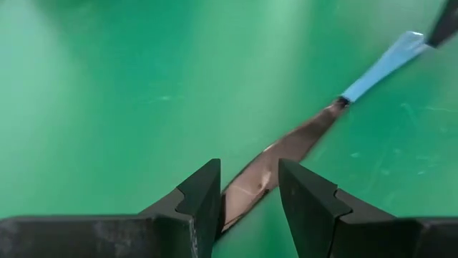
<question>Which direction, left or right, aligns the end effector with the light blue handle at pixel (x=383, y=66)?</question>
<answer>Right.</answer>
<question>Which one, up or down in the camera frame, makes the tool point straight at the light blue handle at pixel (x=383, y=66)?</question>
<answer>Up.</answer>
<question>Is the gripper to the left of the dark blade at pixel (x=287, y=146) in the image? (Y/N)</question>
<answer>Y.</answer>
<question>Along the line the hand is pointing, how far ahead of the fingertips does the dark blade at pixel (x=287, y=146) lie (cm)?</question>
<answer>3.5 cm.</answer>
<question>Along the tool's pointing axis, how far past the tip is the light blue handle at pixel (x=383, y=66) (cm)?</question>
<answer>8.3 cm.</answer>
